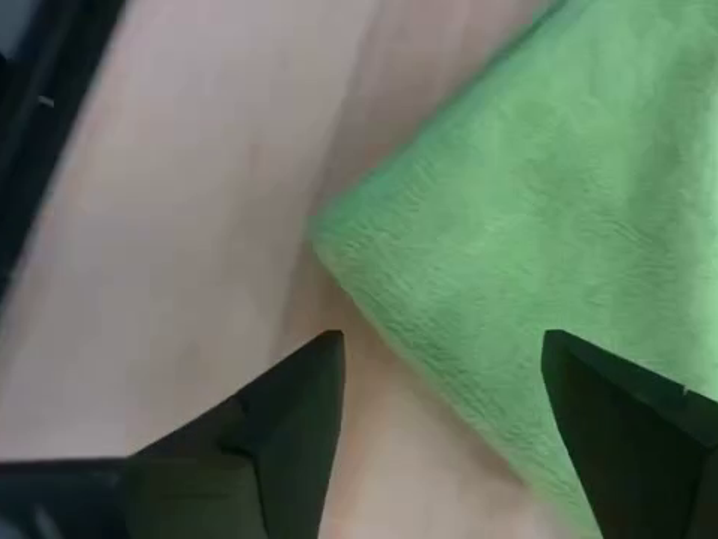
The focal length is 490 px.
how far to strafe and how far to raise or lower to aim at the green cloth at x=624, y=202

Right: 51 millimetres; up: 24 millimetres.

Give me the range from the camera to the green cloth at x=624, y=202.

141 millimetres.

